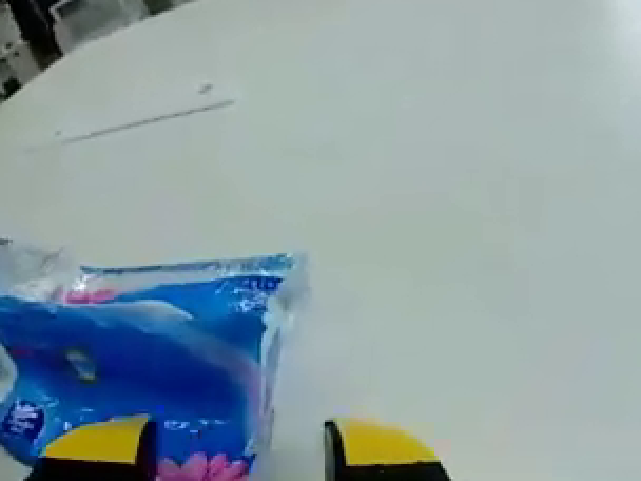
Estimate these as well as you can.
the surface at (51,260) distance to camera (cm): 22.5
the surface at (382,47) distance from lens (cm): 34.5
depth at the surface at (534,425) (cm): 11.4
